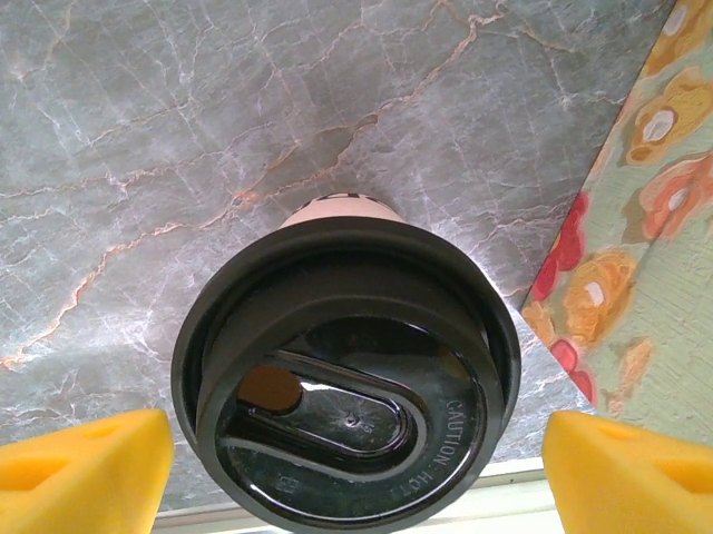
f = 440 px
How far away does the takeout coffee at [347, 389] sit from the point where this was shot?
I'd say 0.098m.
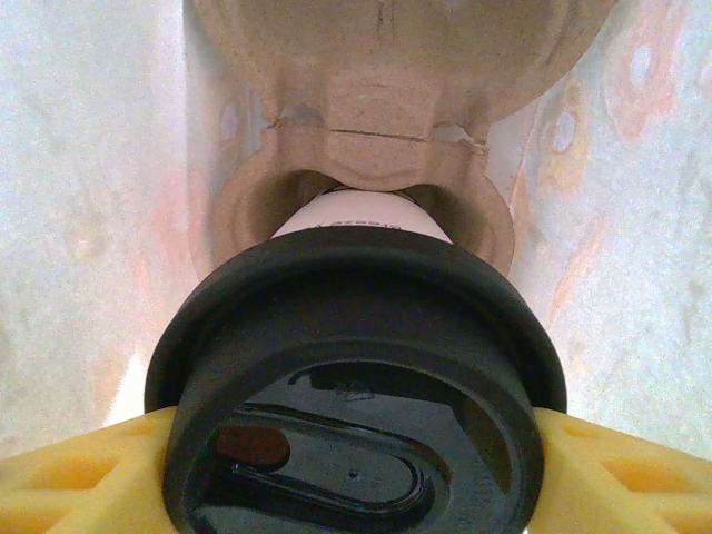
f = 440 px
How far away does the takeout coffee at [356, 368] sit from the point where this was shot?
I'd say 0.072m.
